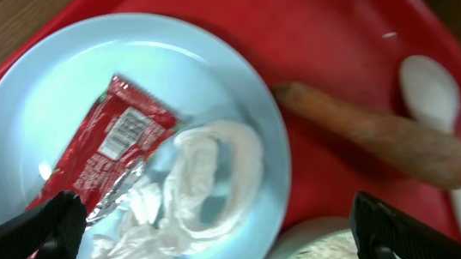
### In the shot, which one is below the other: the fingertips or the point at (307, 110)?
the fingertips

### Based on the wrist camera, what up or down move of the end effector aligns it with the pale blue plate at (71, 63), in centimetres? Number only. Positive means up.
+1.9

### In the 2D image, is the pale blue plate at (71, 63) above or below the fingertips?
above

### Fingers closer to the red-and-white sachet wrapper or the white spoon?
red-and-white sachet wrapper

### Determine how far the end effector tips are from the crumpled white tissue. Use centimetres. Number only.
8.7

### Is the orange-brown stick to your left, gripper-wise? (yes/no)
no

